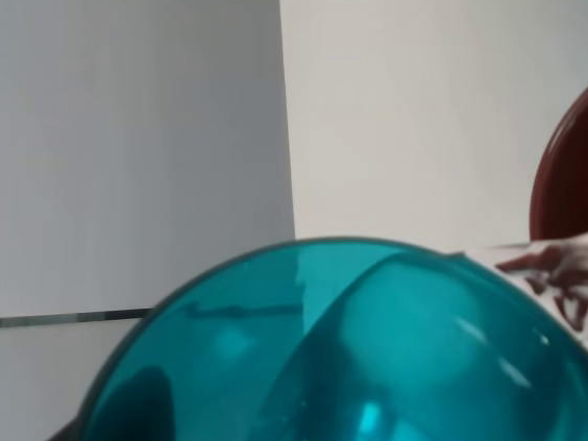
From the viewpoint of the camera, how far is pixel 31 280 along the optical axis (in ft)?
1.394

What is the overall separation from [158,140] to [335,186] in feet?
0.531

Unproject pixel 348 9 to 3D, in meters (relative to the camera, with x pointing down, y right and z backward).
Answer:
(-0.112, 0.029, -0.341)

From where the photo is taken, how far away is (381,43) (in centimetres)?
31.9

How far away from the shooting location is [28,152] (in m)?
0.409

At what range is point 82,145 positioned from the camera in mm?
425

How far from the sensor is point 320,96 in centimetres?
35.5

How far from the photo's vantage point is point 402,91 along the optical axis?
306 mm

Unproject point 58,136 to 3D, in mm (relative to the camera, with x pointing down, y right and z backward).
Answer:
(-54, -151, -416)

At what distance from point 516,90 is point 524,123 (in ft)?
0.048

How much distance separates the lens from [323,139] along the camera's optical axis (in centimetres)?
35.2

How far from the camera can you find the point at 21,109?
1.318 ft

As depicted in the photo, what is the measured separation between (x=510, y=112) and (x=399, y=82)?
6.6 centimetres

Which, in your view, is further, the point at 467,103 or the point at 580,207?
the point at 467,103

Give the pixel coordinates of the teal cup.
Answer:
[341, 375]

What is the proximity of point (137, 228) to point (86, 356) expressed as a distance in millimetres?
96

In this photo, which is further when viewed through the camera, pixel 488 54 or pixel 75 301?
pixel 75 301
